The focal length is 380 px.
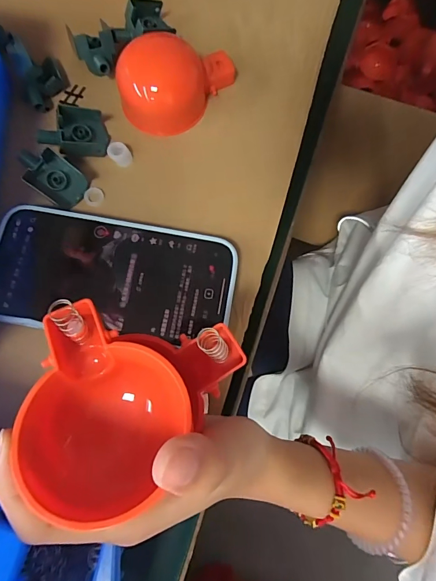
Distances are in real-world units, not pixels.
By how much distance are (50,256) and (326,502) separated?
0.716ft

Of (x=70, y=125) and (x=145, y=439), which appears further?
(x=70, y=125)

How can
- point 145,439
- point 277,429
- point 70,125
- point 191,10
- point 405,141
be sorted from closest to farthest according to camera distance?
point 145,439 < point 70,125 < point 191,10 < point 277,429 < point 405,141

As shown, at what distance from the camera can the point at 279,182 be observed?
0.872 ft

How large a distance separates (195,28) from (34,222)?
0.648 ft

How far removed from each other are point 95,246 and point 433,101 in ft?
2.120

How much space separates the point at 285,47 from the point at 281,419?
0.342 metres

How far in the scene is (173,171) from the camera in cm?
26.4

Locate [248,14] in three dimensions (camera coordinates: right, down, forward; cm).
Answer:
(2.5, -22.3, 30.4)

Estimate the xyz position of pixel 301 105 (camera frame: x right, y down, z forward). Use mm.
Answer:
(63, -140, 285)

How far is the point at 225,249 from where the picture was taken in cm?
24.0

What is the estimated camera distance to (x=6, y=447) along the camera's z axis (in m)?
0.133

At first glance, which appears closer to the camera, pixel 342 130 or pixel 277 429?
pixel 277 429

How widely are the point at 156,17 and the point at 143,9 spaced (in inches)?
0.46

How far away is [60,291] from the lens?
228mm

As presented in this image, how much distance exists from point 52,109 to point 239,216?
16.0 cm

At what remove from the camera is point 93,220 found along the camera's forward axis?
24.1 centimetres

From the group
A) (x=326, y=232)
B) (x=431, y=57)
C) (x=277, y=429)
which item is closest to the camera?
(x=277, y=429)

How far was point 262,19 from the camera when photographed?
30.5 centimetres

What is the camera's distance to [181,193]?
260mm

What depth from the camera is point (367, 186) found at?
1.517 feet

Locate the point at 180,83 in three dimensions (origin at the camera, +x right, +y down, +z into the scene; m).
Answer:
(-0.025, -0.139, 0.253)

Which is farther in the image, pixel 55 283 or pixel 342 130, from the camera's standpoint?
pixel 342 130
